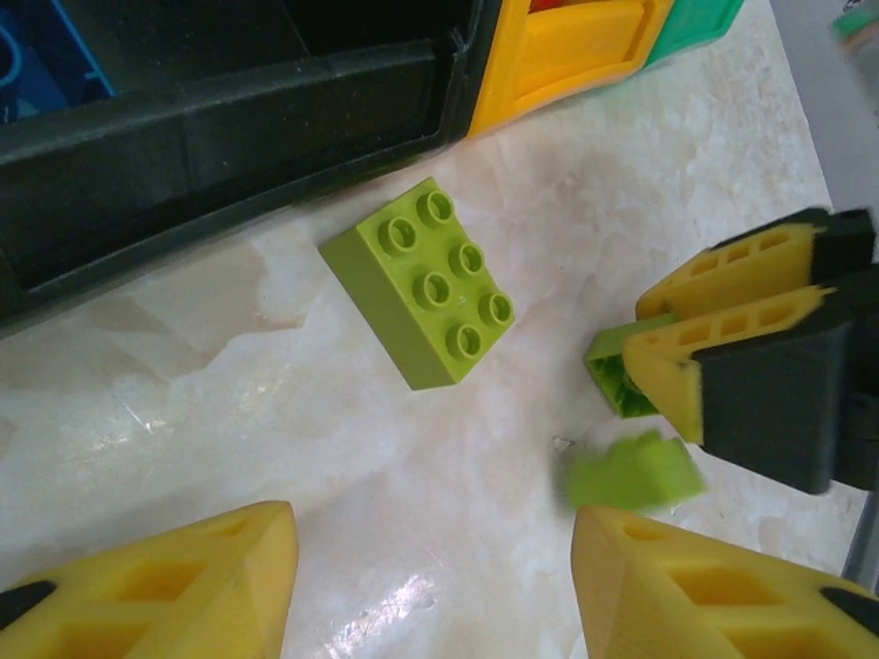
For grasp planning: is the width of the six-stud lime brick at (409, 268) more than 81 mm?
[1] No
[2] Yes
1
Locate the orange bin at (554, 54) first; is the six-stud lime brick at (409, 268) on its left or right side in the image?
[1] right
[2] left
2
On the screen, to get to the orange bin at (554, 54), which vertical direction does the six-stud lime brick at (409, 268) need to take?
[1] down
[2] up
2
